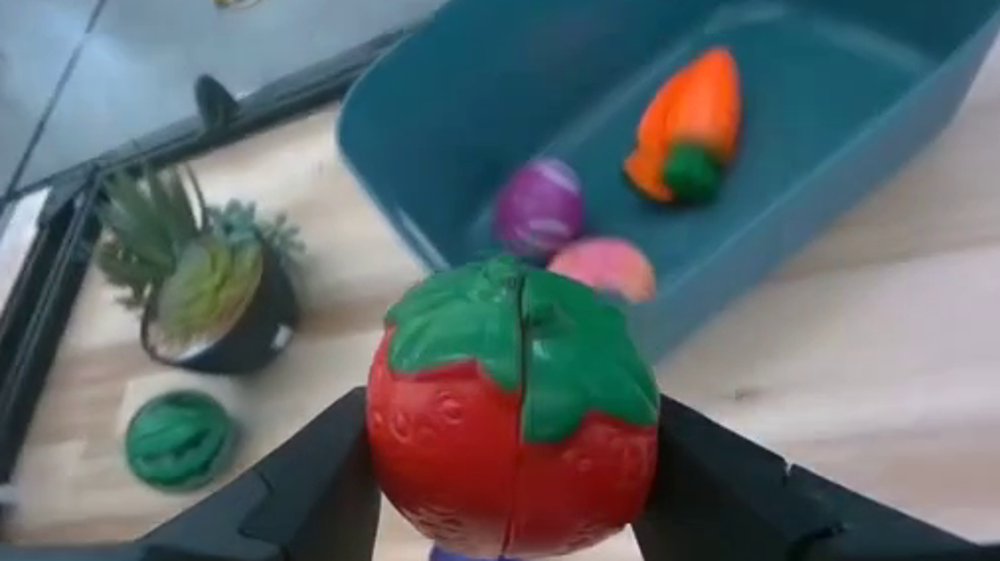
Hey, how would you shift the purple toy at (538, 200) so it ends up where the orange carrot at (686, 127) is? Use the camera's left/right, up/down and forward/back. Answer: Right: 7.5 centimetres, up: 3.7 centimetres, back: 0.4 centimetres.
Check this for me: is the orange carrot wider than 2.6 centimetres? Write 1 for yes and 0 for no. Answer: 1
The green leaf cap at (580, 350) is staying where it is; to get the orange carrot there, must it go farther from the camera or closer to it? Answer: Closer.
